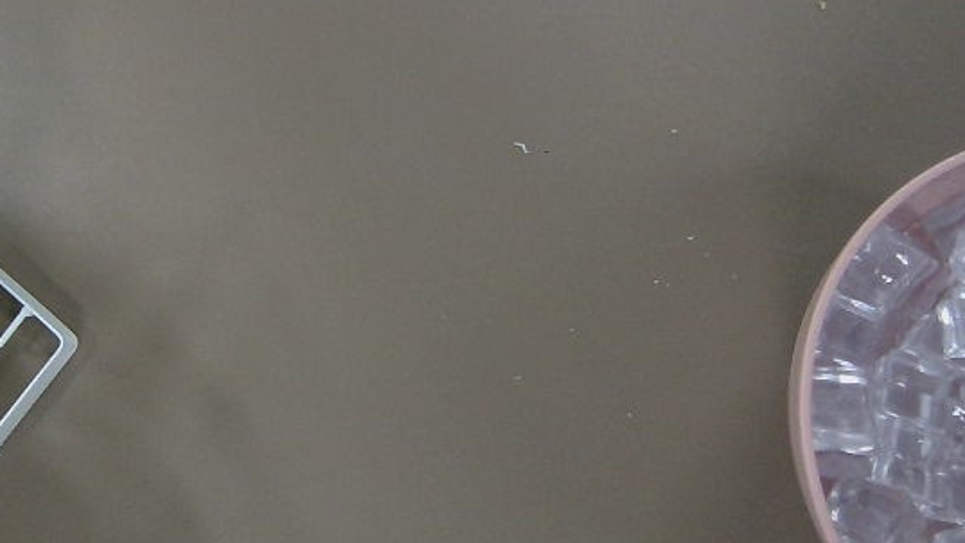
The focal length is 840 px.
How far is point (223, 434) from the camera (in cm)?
38.2
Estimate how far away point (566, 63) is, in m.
0.401
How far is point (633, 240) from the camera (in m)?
0.378
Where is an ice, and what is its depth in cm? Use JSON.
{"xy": [840, 409], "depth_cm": 28.1}
